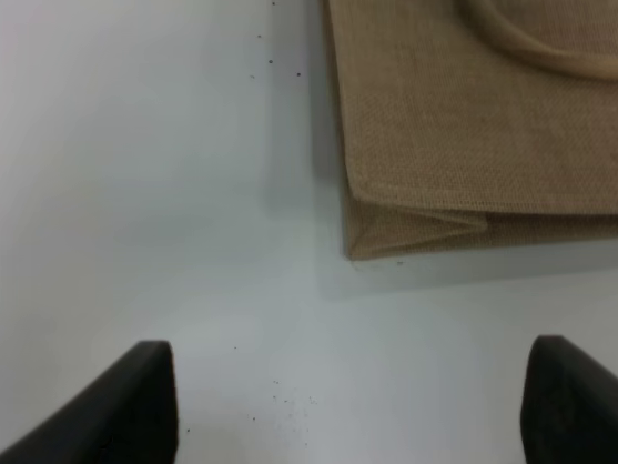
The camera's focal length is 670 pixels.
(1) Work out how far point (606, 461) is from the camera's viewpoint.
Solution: 9.2 centimetres
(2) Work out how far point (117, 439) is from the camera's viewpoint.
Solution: 9.6 centimetres
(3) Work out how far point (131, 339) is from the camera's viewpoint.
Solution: 36.6 centimetres
